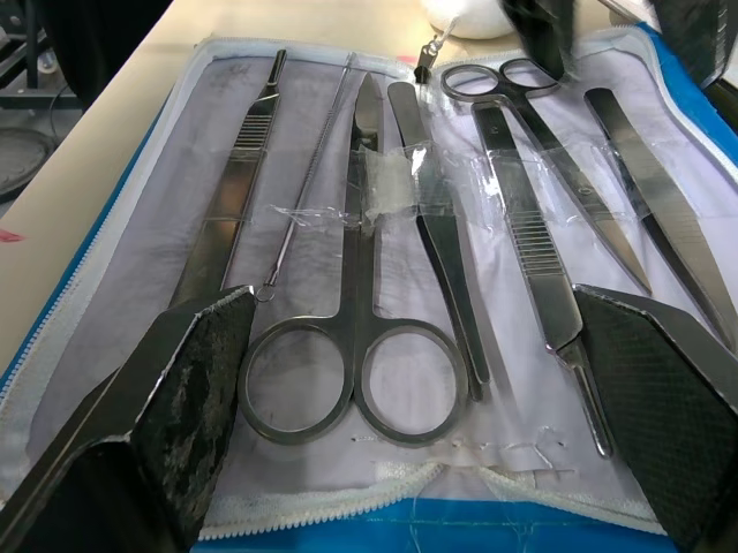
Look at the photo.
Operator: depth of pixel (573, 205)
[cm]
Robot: Roughly 12.1cm
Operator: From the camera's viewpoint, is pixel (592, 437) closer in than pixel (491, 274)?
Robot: Yes
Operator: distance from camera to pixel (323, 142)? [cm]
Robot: Roughly 14.3cm
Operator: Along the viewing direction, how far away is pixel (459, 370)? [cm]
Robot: Roughly 9.3cm
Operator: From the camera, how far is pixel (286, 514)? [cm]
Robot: Roughly 7.5cm
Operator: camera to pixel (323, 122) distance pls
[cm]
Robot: Roughly 15.0cm
